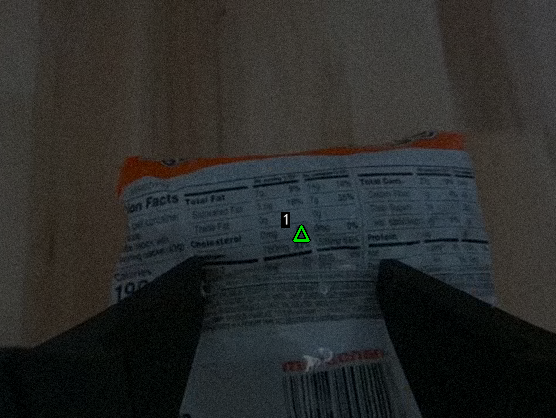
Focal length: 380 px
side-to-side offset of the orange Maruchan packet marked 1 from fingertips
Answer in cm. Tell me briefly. That's 0.1 cm right.
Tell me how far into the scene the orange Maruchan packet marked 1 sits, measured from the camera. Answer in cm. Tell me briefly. Roughly 10.5 cm.
